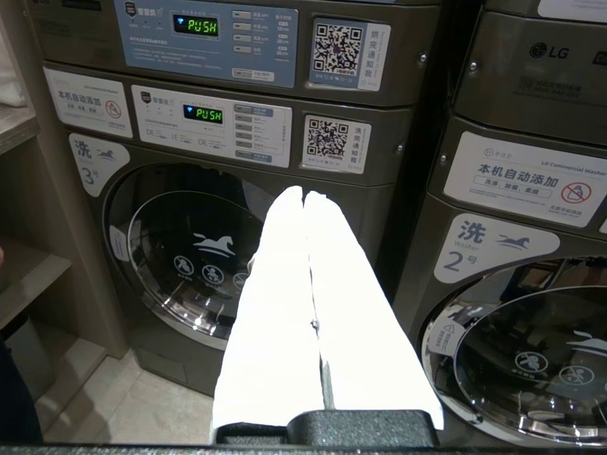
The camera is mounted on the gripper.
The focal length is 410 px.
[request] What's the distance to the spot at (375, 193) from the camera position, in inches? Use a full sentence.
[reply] Seen from the camera, the spot at (375, 193) lies at a depth of 27.5 inches.
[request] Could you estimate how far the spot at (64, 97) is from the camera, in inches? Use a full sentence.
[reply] The camera sees the spot at (64, 97) at a depth of 28.8 inches.
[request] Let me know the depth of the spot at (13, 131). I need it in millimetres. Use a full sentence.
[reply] The estimated depth of the spot at (13, 131) from the camera is 772 millimetres.
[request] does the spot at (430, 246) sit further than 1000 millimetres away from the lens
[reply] no
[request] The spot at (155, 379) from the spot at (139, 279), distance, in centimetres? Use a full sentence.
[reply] The straight-line distance between the spot at (155, 379) and the spot at (139, 279) is 46.1 centimetres.
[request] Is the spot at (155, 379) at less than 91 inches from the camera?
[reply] yes
